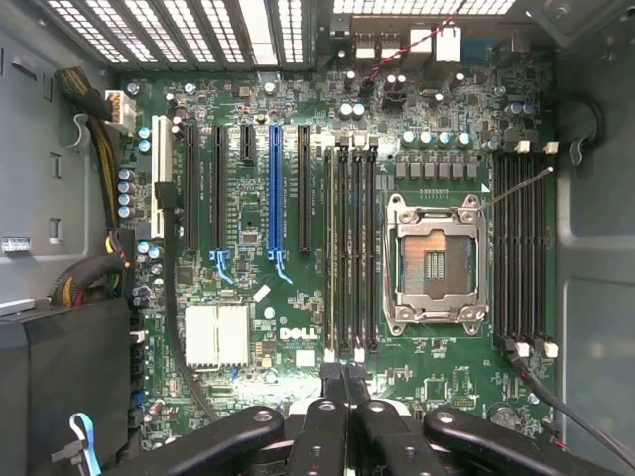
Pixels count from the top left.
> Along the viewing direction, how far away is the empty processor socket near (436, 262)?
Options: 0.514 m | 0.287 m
0.287 m
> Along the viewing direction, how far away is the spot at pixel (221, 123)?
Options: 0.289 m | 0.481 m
0.289 m
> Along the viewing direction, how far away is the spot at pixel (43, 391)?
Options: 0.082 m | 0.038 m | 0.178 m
0.178 m
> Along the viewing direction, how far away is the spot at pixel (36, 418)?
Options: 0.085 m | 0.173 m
0.173 m
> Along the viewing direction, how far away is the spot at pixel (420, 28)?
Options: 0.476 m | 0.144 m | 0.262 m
0.262 m
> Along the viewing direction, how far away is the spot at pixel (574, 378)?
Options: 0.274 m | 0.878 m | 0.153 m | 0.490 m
0.274 m
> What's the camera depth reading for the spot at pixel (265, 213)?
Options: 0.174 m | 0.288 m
0.288 m
